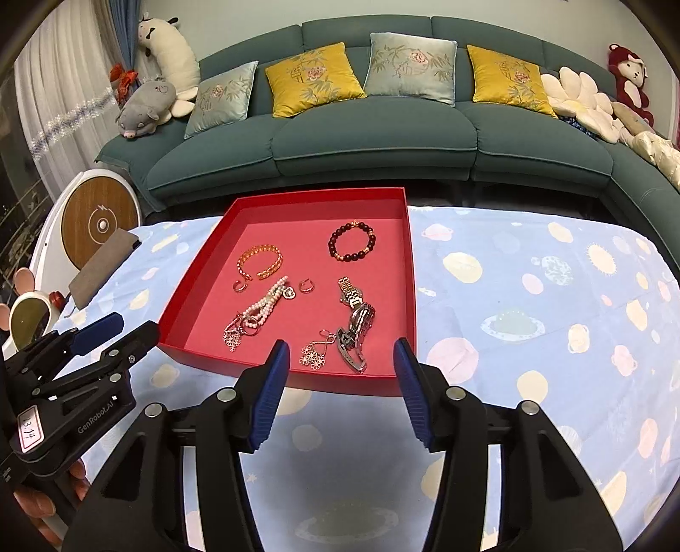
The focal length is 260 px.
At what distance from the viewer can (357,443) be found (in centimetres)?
17.2

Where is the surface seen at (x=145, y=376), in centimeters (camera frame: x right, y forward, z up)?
(-22.9, 22.8, -11.9)

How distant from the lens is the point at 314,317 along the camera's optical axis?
26.1 cm

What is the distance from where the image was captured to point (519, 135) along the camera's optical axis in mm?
645

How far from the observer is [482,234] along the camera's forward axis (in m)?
0.306

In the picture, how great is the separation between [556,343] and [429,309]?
0.479ft

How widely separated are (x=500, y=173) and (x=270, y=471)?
101.4 cm

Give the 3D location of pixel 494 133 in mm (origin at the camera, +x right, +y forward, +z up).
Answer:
(517, 670, 476)

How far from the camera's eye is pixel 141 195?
1001 millimetres

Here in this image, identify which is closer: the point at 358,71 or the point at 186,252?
the point at 186,252

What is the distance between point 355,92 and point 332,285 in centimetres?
106.3

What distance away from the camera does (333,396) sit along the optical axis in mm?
202

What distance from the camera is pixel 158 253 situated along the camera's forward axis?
0.390 meters

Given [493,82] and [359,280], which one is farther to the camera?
[493,82]

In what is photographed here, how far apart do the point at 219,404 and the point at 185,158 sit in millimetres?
1186

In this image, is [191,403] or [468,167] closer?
[191,403]

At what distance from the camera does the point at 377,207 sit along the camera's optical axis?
1.113ft

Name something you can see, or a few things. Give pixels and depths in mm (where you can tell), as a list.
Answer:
- gold cuff bracelet [260, 262]
- dark bead bracelet [352, 246]
- shallow red tray [410, 271]: 232 mm
- pearl bracelet [267, 305]
